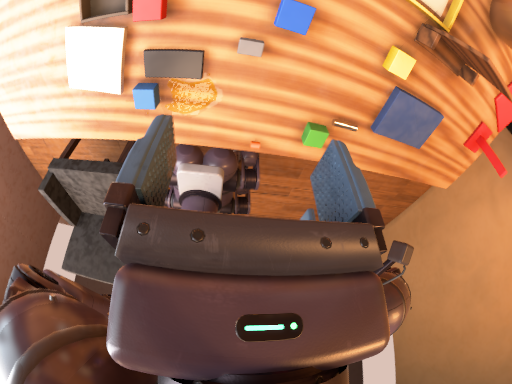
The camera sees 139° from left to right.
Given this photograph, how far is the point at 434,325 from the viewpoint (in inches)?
54.69

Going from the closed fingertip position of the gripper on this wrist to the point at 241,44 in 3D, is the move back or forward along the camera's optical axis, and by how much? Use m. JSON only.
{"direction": "forward", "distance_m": 0.144}

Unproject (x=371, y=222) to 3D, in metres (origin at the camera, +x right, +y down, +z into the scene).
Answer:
(0.053, 0.014, 0.086)

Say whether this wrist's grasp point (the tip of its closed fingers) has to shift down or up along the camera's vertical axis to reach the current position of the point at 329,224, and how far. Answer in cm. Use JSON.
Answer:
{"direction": "down", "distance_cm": 3.9}

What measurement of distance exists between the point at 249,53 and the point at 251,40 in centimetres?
2.2

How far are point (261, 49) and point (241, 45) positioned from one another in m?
0.03

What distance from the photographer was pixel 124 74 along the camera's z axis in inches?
12.03

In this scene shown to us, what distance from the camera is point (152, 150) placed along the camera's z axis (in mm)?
87

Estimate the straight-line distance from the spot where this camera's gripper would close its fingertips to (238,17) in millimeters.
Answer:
274

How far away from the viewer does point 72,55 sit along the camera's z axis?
231 mm

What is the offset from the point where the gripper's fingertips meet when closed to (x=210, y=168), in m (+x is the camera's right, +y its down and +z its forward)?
(-0.170, -0.062, 0.658)

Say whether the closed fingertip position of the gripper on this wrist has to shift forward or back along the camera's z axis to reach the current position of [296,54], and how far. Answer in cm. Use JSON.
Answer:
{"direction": "forward", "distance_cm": 17.5}

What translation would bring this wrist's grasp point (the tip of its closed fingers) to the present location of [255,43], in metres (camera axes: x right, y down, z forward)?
(0.003, -0.204, 0.143)

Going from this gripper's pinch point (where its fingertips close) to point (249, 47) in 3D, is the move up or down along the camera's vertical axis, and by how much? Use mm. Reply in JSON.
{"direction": "up", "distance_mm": 200}

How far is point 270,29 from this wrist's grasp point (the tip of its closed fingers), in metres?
0.27

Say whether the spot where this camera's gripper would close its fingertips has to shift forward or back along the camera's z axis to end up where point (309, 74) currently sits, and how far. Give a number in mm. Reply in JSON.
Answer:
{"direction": "forward", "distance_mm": 205}

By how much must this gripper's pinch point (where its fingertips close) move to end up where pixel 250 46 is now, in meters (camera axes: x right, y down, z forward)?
(-0.005, -0.201, 0.148)

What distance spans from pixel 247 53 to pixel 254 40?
2.5cm

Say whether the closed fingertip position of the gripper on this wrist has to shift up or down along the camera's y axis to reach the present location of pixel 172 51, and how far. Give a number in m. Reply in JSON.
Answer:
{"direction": "up", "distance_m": 0.208}

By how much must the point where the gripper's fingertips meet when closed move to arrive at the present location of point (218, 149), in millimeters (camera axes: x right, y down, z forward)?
(-150, -147, 712)
